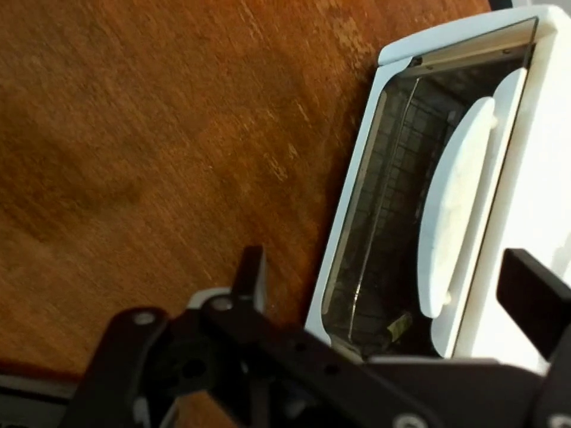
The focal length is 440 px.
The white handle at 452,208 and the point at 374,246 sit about 19.5 centimetres from each other.
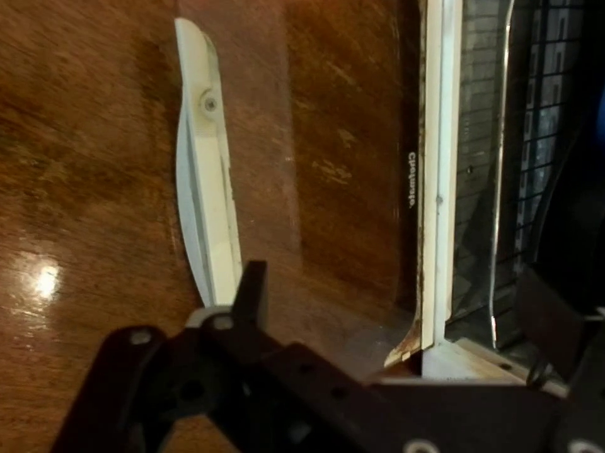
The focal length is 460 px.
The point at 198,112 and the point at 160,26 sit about 4.9 centimetres from each other.
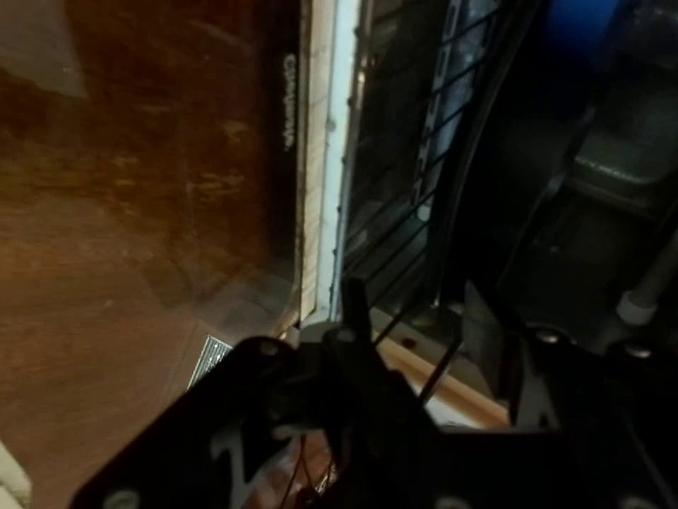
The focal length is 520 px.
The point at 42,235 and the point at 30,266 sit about 1.2 centimetres from each other.
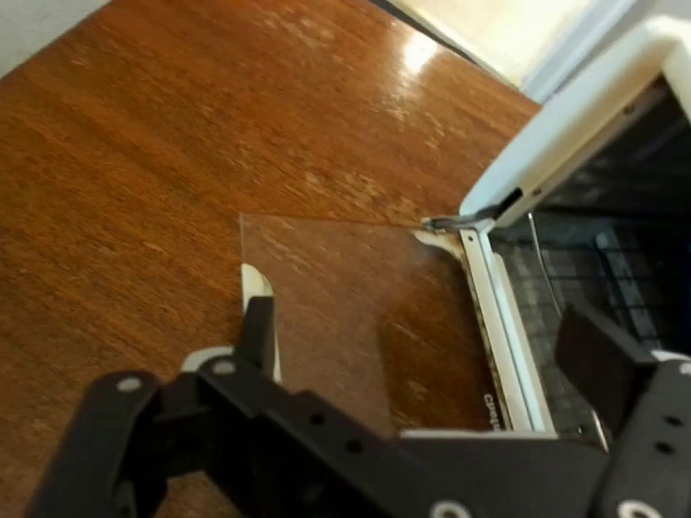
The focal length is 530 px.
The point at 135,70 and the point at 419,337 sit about 29.0 centimetres from each other.
